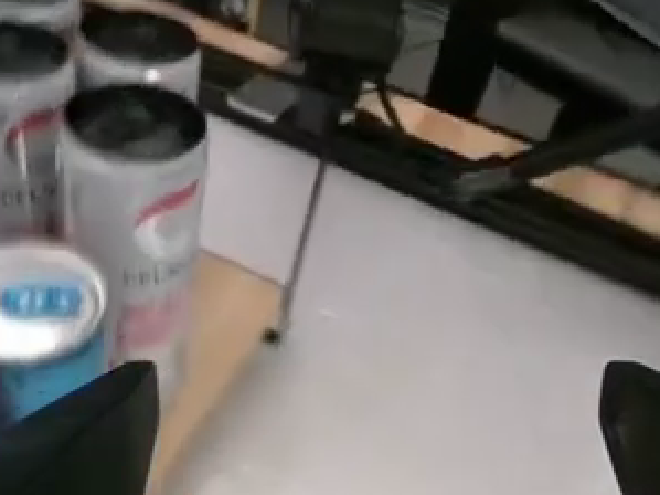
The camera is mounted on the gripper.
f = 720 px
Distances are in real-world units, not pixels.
How far from the point at (446, 317) is the point at (469, 230)?
Answer: 11.7 cm.
How far is the point at (469, 230) from me, looking through this camera?
Answer: 62.9 cm.
Find the depth of the point at (446, 317).
Answer: 53.9 cm.
What distance is the point at (385, 314) from the camera at?
Answer: 52.7 cm.
Depth of the point at (98, 429) from the viewer?
Answer: 8.2 cm.
Which has more distance from the camera: the point at (374, 363) or the point at (561, 272)?
Answer: The point at (561, 272).
Compute the depth of the point at (548, 241) in camera coordinates.
Answer: 62.2 cm.
